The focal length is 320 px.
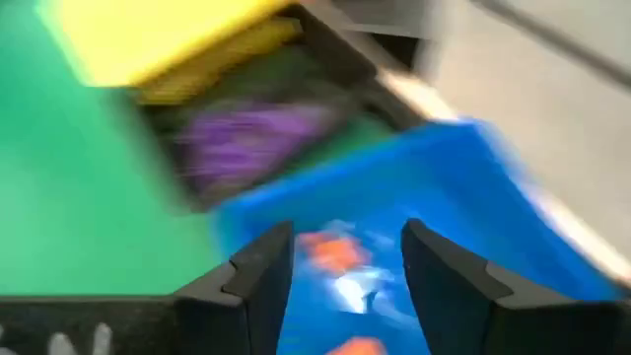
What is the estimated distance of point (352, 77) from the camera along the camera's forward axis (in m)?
0.253

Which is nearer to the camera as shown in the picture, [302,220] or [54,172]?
[302,220]

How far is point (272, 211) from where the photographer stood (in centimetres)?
18.4

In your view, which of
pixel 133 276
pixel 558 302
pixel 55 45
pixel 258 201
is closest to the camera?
pixel 558 302

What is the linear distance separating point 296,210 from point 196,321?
6.02 inches

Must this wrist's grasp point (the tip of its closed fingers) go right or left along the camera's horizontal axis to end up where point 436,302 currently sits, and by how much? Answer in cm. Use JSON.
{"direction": "right", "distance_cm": 2.0}

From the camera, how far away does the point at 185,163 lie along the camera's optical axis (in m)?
0.251

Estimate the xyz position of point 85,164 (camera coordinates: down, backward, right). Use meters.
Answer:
(-0.013, -0.276, -0.200)

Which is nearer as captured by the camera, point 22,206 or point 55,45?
point 22,206

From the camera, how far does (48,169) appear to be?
0.275 metres

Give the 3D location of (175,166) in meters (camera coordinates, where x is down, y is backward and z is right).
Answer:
(-0.010, -0.251, -0.110)

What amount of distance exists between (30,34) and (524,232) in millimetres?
500

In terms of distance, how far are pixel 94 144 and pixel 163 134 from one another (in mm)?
80

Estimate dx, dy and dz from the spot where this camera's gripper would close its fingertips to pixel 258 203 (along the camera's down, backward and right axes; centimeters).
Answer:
(-0.5, -6.7, -4.2)

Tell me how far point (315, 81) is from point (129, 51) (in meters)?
0.144

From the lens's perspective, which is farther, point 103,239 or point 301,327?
point 103,239

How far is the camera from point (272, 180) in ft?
0.748

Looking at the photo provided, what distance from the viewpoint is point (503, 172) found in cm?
17.6

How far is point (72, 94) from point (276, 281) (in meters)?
0.348

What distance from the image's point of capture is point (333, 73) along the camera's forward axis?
10.46 inches

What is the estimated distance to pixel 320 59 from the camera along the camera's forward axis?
0.890ft

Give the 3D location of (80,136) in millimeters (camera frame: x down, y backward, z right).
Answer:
(-39, -291, -215)

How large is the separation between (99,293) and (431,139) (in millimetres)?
243

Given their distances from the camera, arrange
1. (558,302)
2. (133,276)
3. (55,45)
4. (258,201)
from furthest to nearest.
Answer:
(55,45)
(133,276)
(258,201)
(558,302)

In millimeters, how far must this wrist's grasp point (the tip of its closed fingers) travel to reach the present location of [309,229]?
104

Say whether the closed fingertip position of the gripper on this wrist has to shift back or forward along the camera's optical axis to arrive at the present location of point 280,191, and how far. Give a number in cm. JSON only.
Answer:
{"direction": "forward", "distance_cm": 7.0}

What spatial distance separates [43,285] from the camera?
229 mm
